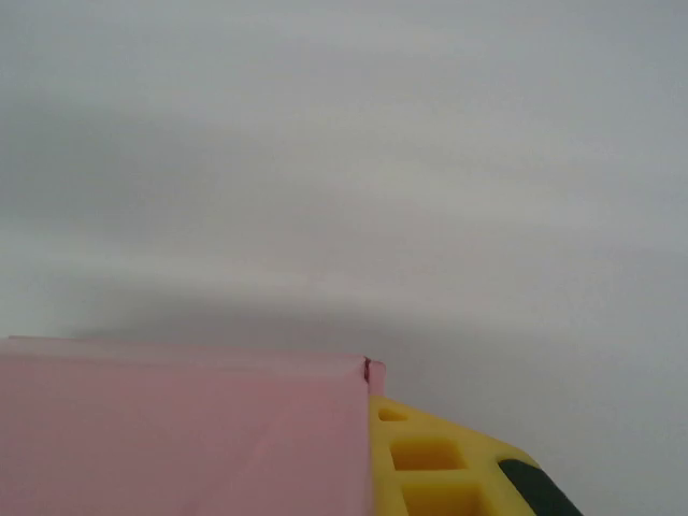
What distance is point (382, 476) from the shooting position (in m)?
0.059

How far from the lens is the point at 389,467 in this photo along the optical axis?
62mm

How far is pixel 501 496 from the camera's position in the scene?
5.5cm

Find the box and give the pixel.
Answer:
(184, 431)

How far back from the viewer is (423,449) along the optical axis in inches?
2.81

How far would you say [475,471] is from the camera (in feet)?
0.201

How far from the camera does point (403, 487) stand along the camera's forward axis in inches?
2.27

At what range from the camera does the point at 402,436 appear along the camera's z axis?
7.2 centimetres
